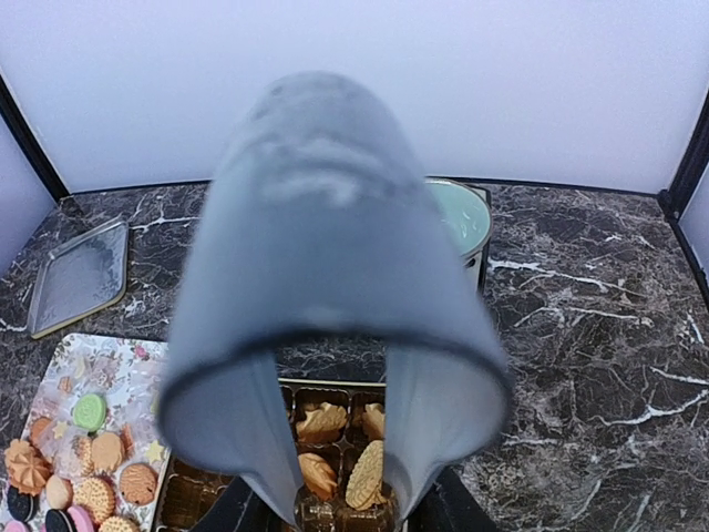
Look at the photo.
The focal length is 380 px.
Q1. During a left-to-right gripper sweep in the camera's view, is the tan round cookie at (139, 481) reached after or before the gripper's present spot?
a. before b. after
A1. a.

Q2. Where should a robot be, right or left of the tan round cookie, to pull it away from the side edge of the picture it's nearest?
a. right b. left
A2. a.

